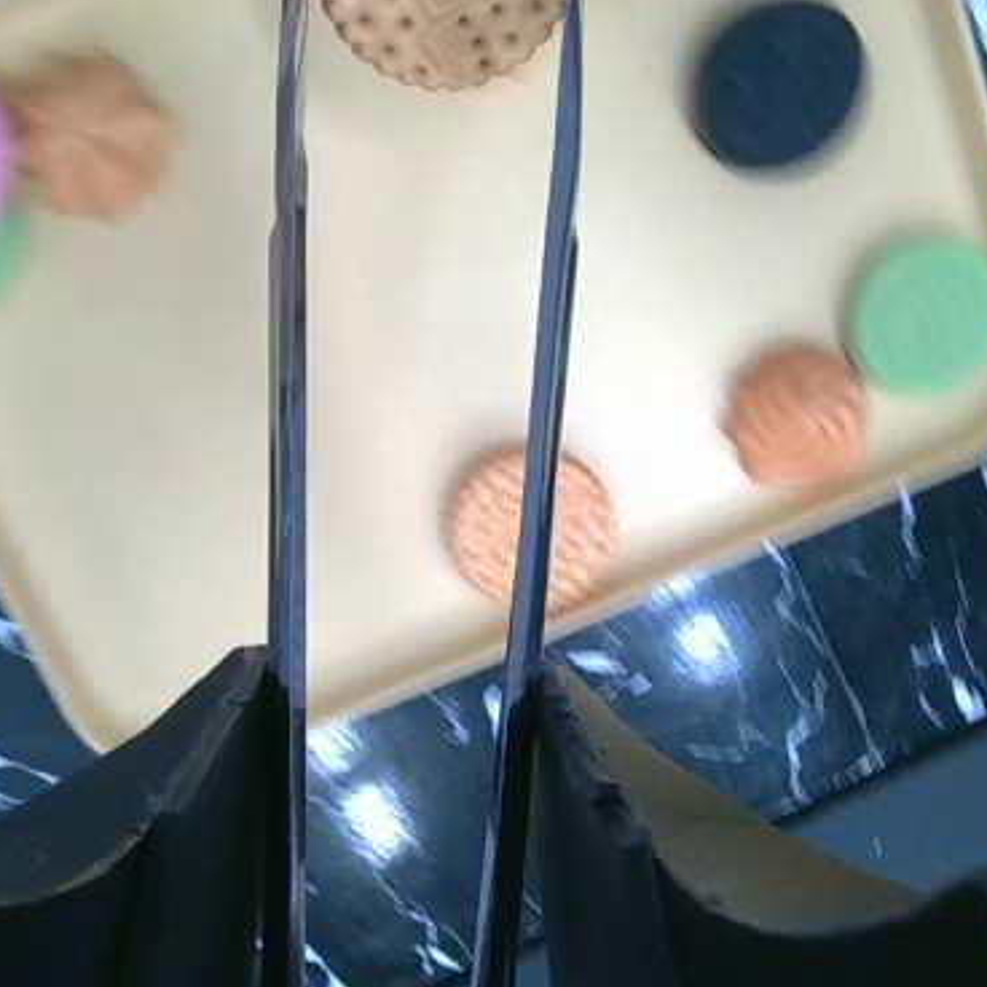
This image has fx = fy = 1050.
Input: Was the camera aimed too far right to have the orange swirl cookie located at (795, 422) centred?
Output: No.
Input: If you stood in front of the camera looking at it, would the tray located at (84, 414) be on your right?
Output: Yes.
